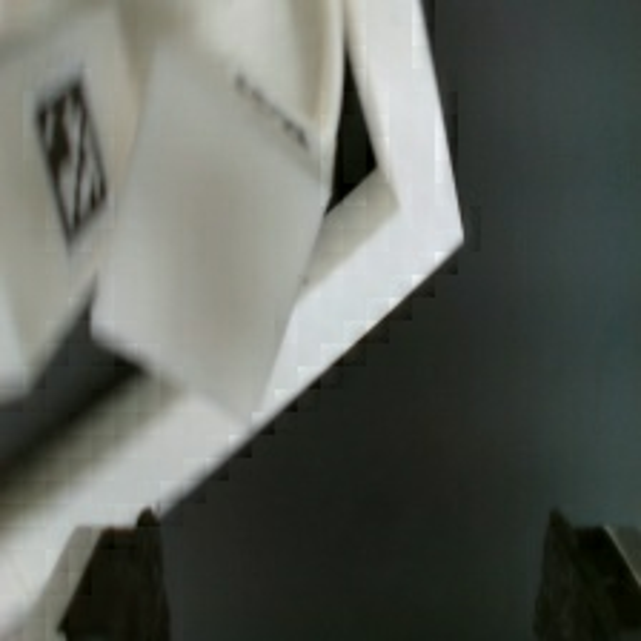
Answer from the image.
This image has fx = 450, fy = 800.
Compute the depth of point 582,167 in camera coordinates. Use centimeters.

20.7 cm

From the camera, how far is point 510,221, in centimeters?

20.7 cm

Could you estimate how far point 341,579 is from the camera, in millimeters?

244 mm

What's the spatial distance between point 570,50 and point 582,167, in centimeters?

3.2 cm

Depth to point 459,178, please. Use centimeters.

19.7 cm

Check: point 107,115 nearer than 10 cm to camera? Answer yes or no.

no

